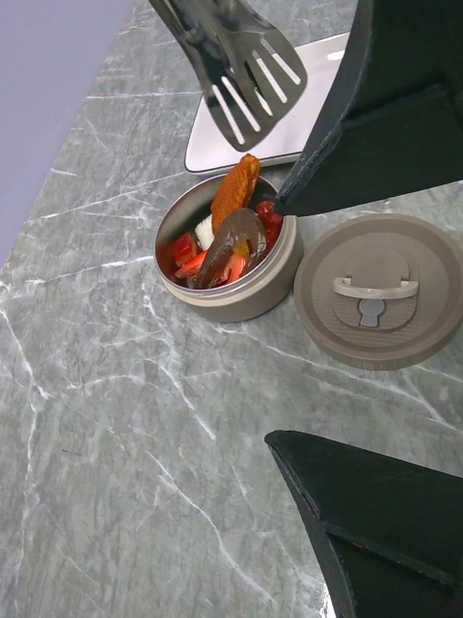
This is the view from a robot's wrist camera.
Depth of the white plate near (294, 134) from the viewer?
0.365 m
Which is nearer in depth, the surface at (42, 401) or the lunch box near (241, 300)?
the lunch box near (241, 300)
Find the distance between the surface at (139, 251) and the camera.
0.390 m
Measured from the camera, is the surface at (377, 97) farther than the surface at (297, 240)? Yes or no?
no
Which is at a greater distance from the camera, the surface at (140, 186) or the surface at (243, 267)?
the surface at (140, 186)
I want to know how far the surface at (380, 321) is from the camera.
0.250 m
